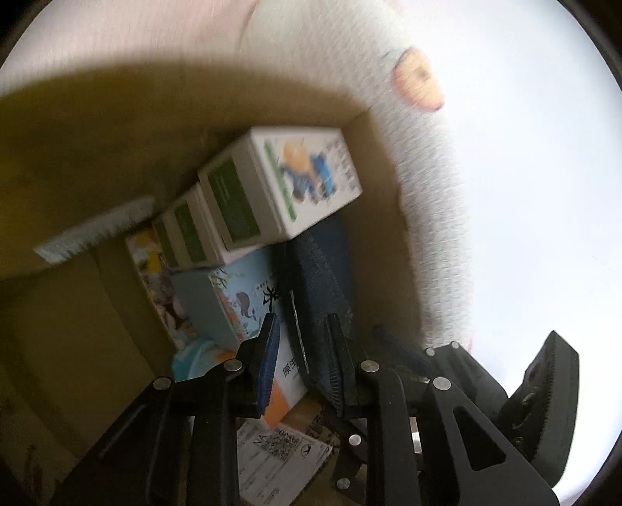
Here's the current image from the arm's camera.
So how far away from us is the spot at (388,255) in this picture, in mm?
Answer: 174 mm
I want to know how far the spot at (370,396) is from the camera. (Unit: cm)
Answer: 7.1 cm
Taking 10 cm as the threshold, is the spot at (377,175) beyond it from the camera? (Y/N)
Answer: Y
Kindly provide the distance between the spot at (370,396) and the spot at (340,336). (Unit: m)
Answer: 0.033 m
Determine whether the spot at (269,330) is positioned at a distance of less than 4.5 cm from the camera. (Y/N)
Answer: N
